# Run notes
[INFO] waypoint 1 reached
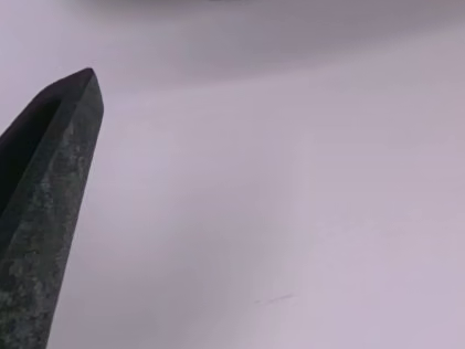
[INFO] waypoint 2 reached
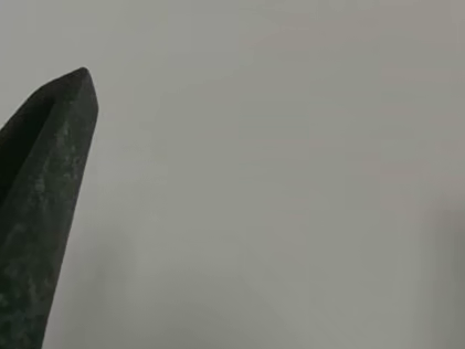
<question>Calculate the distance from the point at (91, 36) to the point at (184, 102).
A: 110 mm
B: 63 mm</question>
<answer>B</answer>
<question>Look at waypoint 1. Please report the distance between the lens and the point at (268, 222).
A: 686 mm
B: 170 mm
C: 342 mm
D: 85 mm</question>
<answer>C</answer>
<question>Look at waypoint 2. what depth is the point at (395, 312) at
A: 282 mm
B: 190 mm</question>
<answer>B</answer>
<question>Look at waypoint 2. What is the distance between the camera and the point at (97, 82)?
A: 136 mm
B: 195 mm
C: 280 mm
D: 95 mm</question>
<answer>C</answer>
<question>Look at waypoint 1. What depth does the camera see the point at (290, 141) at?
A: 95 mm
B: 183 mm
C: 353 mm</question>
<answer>C</answer>
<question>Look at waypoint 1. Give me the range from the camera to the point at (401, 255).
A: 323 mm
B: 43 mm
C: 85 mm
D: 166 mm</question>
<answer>A</answer>
